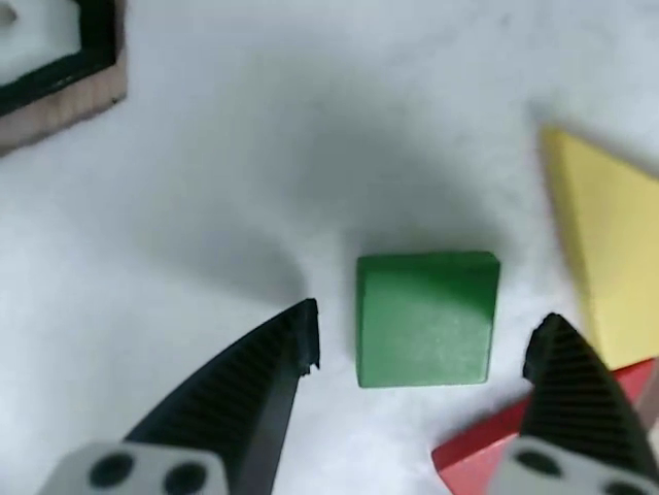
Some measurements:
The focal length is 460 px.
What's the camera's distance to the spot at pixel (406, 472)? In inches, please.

around 5.8 inches

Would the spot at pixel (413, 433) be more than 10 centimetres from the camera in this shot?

yes

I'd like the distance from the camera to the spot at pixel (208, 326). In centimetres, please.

around 12.4 centimetres

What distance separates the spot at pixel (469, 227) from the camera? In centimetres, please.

around 11.9 centimetres

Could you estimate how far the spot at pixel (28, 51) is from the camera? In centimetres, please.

around 8.4 centimetres

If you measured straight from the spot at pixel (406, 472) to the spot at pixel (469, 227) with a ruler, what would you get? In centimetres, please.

around 8.3 centimetres

